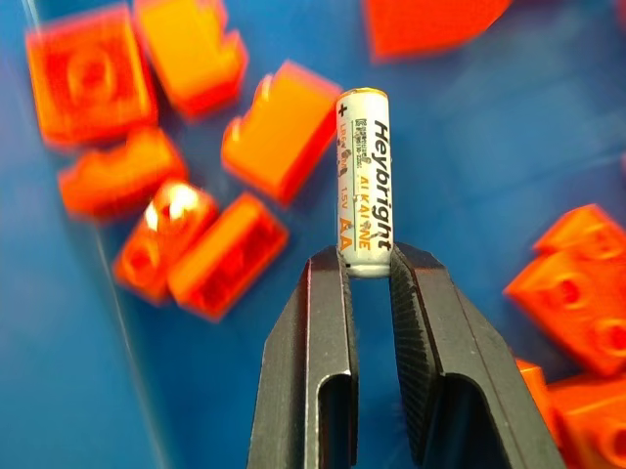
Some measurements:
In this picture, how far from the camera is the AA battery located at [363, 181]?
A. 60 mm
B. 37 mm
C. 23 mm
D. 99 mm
D. 99 mm
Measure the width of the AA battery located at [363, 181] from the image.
13 mm
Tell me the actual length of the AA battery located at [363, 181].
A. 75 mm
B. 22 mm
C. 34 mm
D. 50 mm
D. 50 mm
